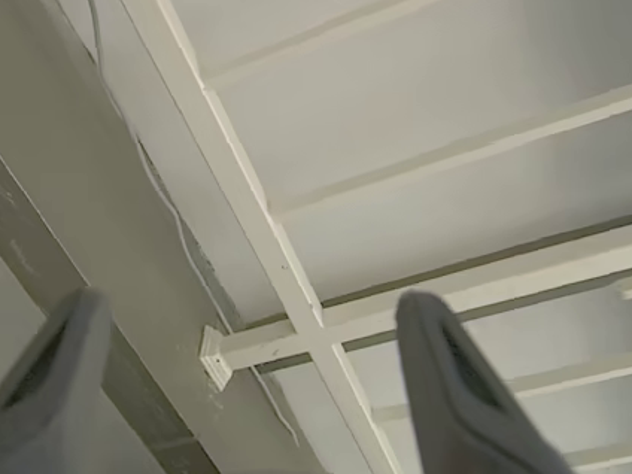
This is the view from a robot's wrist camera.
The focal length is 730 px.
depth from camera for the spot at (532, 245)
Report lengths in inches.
It's about 45.7 inches away.
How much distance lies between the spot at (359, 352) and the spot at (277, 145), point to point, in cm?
38.1 centimetres or so.
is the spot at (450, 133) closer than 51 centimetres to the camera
no
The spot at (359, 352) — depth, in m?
Roughly 1.239 metres from the viewpoint.
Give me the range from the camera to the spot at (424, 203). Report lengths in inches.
That's 44.7 inches.
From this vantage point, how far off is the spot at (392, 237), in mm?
I'd estimate 1163 millimetres.
